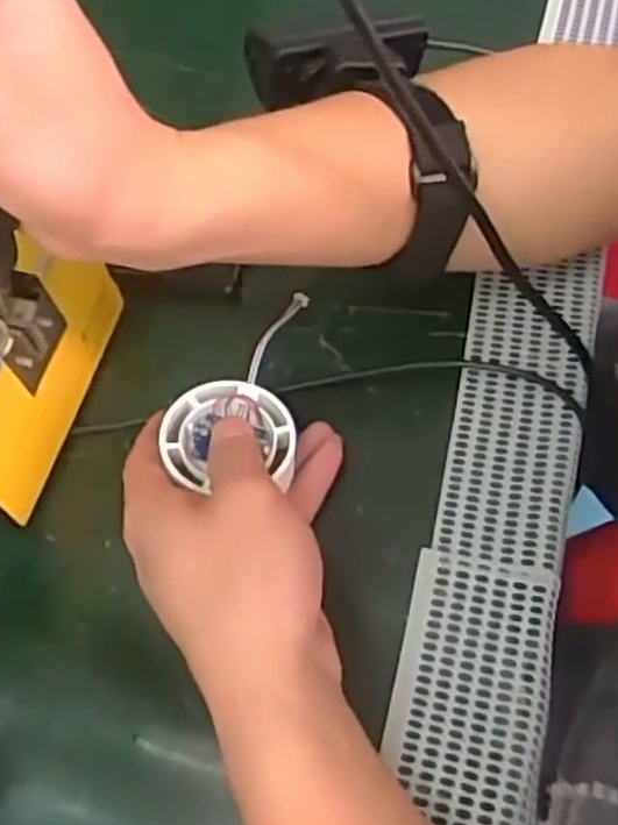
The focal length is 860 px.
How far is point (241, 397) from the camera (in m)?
0.359
